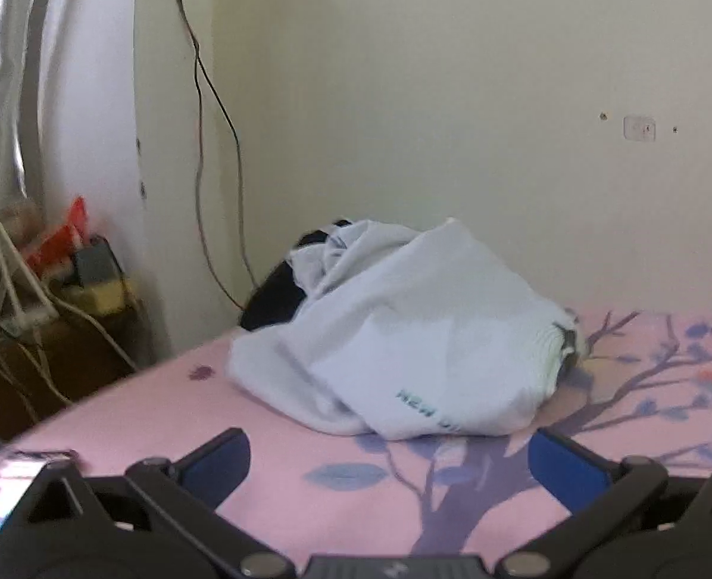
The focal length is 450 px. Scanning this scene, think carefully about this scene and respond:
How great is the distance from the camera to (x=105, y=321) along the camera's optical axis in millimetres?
534

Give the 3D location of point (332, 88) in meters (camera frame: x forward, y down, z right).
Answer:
(0.535, -0.262, -0.035)

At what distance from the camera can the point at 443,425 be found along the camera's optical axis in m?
0.252

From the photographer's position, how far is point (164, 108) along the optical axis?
562mm

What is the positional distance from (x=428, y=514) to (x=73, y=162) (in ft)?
2.569

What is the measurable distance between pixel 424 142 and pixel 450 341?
0.292 m

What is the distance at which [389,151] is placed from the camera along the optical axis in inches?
20.51

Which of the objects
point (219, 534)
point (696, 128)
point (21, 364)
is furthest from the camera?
point (21, 364)

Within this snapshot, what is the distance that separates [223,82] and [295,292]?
16.49 inches

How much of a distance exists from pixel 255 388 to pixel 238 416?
2.5 centimetres

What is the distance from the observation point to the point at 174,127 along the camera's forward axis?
1.901ft

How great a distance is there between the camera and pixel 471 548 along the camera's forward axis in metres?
0.175

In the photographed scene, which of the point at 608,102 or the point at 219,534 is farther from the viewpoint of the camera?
the point at 608,102

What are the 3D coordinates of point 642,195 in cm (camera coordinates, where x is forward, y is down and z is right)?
(38.4, -10.5, 29.3)

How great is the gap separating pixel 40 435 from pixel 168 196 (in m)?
0.384

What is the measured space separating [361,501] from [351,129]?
0.449 meters

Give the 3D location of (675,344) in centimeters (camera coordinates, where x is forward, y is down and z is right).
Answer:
(35.8, 4.9, 32.0)

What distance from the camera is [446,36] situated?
0.445 metres

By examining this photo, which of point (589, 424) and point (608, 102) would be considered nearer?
point (589, 424)

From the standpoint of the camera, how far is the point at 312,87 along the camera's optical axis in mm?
548

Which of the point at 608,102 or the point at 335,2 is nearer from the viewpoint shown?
the point at 608,102

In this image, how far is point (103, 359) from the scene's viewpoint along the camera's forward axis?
0.547 meters

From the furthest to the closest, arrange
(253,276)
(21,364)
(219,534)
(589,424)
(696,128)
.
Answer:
(253,276) > (21,364) > (696,128) > (589,424) > (219,534)
